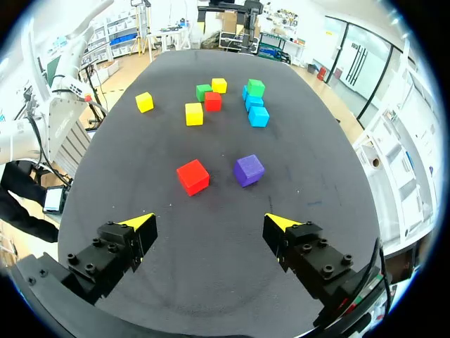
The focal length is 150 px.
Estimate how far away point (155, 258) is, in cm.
14.3
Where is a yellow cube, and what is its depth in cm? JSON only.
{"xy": [144, 100], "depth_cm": 26.4}
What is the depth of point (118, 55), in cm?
278.7
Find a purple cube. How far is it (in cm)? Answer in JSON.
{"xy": [249, 170], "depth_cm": 18.6}
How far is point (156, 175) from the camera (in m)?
0.206
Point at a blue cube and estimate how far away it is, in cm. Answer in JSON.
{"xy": [258, 116], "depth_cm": 26.0}
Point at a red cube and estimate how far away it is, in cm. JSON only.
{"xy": [193, 175], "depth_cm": 17.7}
